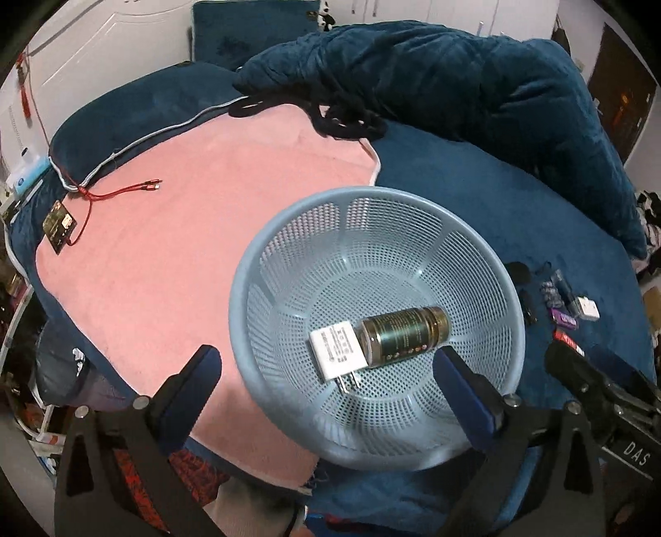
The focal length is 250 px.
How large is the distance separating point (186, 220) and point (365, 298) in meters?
0.257

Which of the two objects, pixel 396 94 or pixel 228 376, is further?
pixel 396 94

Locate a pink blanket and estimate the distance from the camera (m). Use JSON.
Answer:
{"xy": [186, 231], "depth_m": 0.293}

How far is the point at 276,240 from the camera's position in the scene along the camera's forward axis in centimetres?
22.1

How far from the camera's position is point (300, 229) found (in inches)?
9.60

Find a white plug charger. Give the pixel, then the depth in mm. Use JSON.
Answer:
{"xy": [337, 351], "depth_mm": 210}

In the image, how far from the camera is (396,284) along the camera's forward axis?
284 millimetres

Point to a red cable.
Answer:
(120, 194)

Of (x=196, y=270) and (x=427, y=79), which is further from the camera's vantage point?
(x=427, y=79)

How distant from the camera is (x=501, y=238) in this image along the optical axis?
36.0cm

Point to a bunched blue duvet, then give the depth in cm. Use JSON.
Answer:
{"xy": [455, 74], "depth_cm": 41.9}

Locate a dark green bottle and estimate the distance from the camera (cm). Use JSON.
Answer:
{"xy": [403, 337], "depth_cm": 20.3}

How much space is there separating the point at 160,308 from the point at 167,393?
0.214 meters

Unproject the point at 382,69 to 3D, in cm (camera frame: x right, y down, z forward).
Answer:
(13.5, -53.3, 48.7)

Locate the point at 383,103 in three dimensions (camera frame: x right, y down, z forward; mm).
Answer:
(143, -461, 554)

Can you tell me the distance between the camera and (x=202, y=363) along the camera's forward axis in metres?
0.089

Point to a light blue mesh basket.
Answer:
(289, 231)

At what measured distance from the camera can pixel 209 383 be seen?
3.67 inches

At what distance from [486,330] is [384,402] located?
0.414ft

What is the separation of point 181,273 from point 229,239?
7.3 cm

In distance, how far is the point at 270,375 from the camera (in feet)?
0.558

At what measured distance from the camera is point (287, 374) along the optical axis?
0.679 ft

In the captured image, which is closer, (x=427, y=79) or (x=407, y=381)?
(x=407, y=381)
